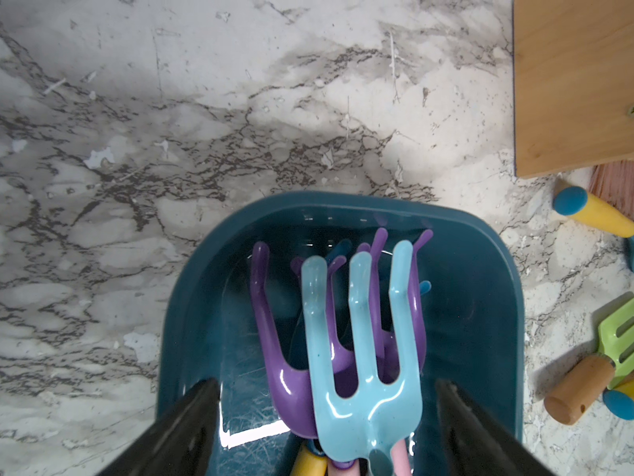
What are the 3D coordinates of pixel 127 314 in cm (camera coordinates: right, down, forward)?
(-9.6, 3.6, 13.8)

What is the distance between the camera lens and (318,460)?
14.3cm

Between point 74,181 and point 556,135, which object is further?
point 556,135

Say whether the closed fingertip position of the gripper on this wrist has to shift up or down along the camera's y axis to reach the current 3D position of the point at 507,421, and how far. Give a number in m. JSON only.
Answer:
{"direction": "down", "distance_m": 0.036}

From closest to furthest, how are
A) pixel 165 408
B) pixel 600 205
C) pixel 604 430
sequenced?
pixel 165 408 < pixel 600 205 < pixel 604 430

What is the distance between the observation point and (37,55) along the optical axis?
0.130 m

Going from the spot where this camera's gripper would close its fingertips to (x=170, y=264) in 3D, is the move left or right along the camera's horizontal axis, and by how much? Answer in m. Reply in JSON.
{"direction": "left", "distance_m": 0.081}

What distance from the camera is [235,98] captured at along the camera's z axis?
0.157 meters

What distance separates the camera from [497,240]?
5.00 inches

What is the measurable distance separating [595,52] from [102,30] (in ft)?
1.005

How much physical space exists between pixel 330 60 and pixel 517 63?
0.574 feet

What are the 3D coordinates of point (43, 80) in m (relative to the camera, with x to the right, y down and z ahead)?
(-0.129, -0.069, 0.130)

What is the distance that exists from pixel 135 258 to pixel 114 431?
0.266ft

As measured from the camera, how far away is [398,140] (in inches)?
7.51

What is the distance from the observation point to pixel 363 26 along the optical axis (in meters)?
0.184

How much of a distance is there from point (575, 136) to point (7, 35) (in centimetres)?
33.8

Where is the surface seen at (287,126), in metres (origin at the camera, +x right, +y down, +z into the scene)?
(-0.018, -0.064, 0.166)

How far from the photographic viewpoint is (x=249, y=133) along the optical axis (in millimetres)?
159

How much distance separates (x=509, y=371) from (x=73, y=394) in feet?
0.711

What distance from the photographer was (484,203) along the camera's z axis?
0.215m

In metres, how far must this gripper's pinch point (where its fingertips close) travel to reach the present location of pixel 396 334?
0.044

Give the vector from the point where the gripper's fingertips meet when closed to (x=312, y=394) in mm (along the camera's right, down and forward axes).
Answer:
(-5, 8, 15)

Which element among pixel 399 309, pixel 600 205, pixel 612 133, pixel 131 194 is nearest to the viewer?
pixel 399 309

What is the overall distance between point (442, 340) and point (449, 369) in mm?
17

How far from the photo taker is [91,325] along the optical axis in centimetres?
13.3

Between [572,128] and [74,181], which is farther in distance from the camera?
[572,128]

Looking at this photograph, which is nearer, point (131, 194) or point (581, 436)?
point (131, 194)
